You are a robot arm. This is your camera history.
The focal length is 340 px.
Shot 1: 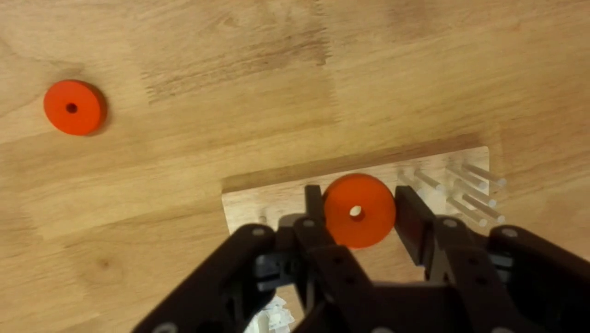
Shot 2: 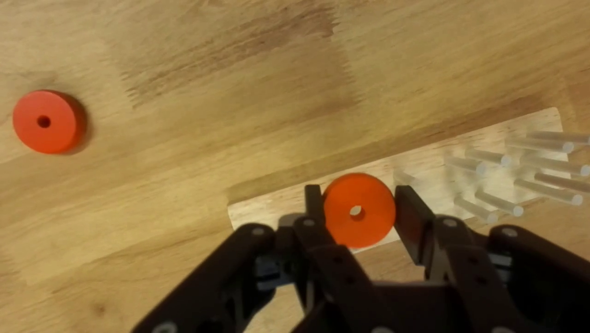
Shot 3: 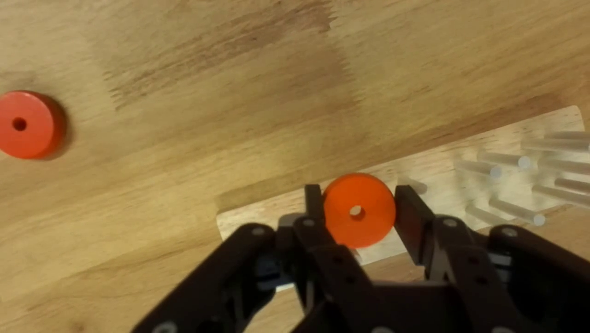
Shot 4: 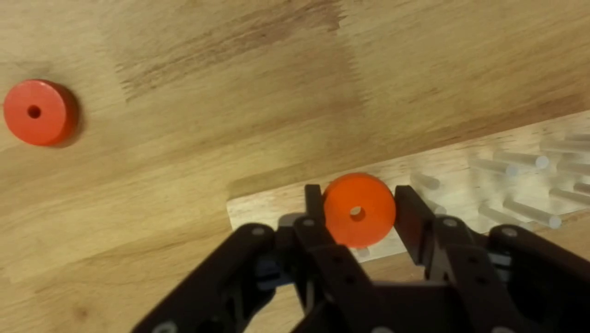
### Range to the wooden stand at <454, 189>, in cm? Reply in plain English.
The camera is 19.1 centimetres from the wooden stand at <454, 189>.

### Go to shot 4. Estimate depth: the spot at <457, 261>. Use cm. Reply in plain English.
9.6 centimetres or so.

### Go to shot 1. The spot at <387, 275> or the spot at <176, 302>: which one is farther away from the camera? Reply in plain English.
The spot at <387, 275>.

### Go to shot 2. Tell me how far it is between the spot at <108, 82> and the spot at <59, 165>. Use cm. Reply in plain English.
Just about 6.1 centimetres.

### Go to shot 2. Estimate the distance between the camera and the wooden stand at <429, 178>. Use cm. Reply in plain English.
The wooden stand at <429, 178> sits about 21.1 centimetres away.

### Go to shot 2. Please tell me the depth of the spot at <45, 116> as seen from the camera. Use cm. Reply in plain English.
I'd say 19.7 centimetres.

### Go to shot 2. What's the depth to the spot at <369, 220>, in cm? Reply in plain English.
Looks like 16.8 centimetres.

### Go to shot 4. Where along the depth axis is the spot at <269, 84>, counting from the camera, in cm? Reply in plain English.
The spot at <269, 84> sits about 19.6 centimetres away.

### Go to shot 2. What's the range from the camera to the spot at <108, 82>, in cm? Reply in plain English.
I'd estimate 20.4 centimetres.

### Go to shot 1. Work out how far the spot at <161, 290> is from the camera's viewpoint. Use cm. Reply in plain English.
The depth is 28.1 centimetres.

